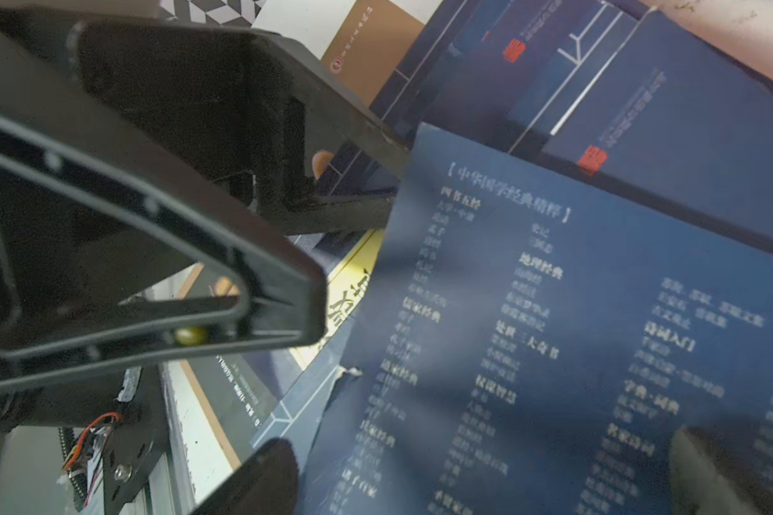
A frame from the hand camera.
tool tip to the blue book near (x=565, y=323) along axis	1.6 cm
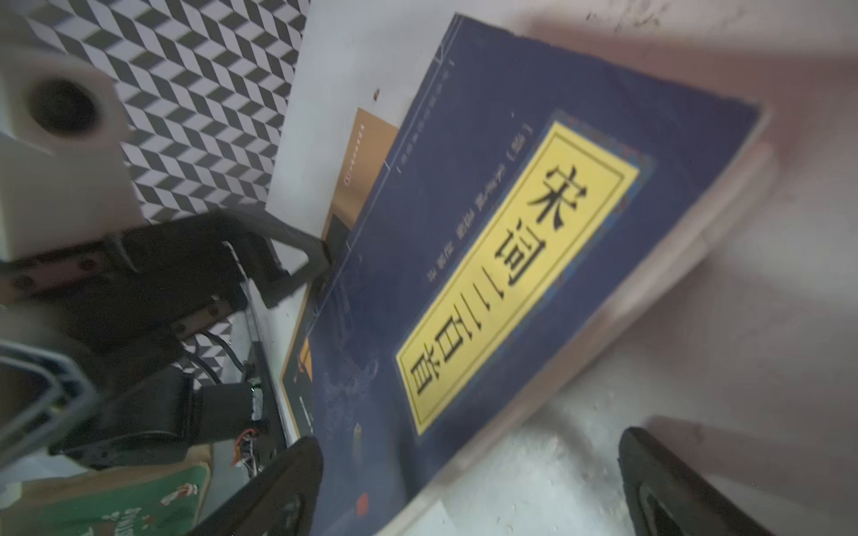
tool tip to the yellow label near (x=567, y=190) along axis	1.5 cm
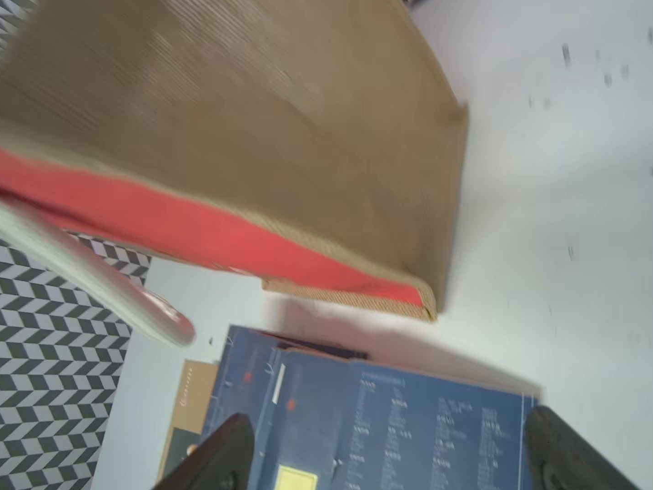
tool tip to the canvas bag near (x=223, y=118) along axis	8.4 cm
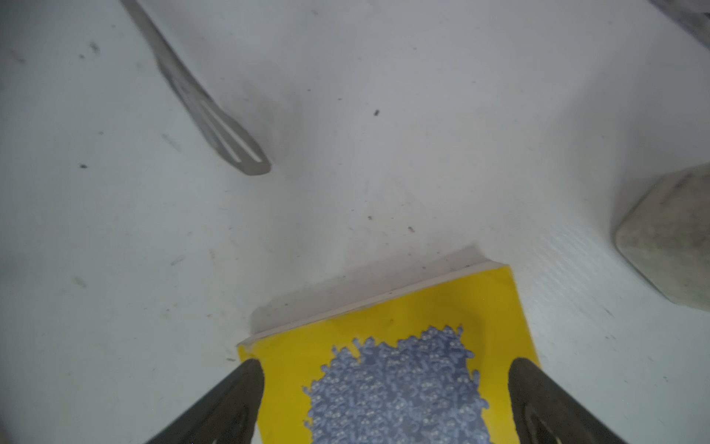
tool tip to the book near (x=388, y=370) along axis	1.4 cm
